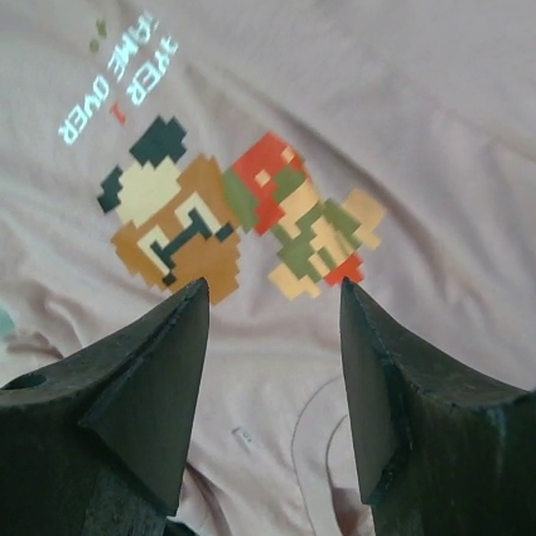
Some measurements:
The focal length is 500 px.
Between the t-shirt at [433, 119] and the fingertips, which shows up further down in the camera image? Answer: the fingertips
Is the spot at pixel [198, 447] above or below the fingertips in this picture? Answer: below
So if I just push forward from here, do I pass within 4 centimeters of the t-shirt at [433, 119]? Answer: no
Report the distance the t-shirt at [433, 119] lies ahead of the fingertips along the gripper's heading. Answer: 4.8 inches
